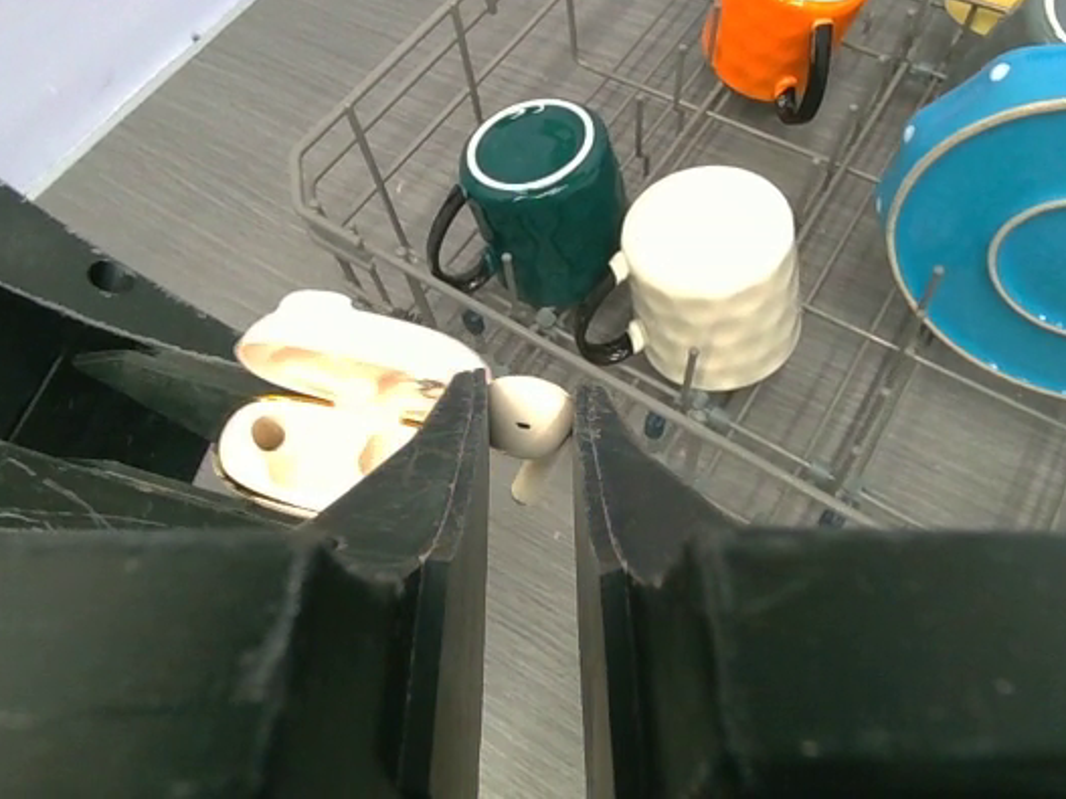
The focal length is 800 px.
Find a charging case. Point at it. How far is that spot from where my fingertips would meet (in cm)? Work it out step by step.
Where the fingertips would meet: at (532, 408), depth: about 14.9 cm
Charging case: at (371, 375), depth: about 15.7 cm
Forward = object depth - fingertip depth = 15.7 - 14.9 = 0.8 cm
Right of the fingertips: about -3.2 cm
Down from the fingertips: about -0.6 cm
Total distance = sqrt(forward^2 + right^2 + down^2) = sqrt(0.8^2 + (-3.2)^2 + (-0.6)^2) = 3.4 cm
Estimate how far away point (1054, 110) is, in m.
0.297
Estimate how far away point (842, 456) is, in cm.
44.1
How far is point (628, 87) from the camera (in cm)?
59.3
